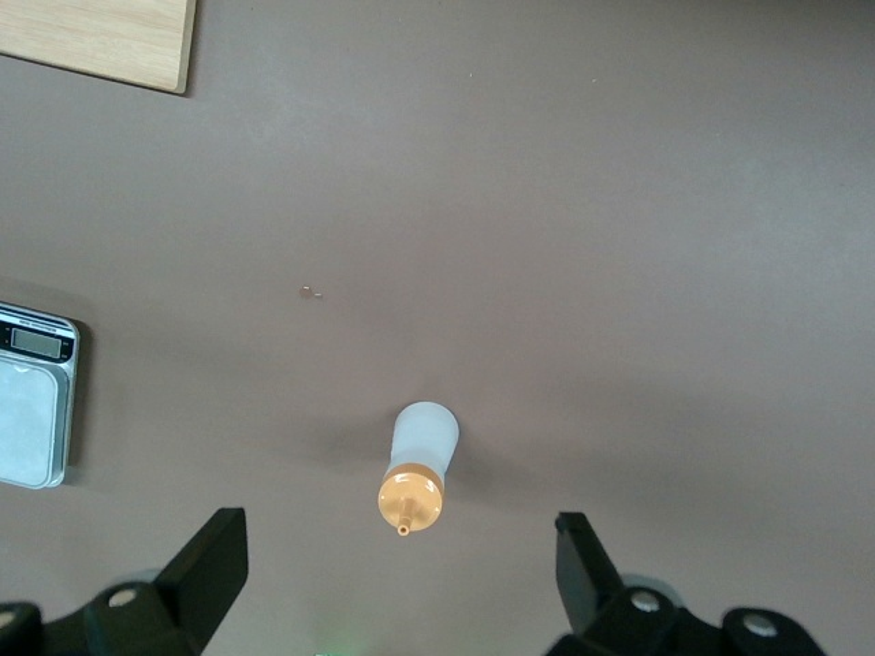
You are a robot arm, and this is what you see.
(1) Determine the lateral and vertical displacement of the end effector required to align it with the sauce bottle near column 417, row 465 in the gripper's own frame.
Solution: Left 0.006 m, then down 0.087 m.
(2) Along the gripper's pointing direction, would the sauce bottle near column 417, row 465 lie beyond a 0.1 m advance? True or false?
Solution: True.
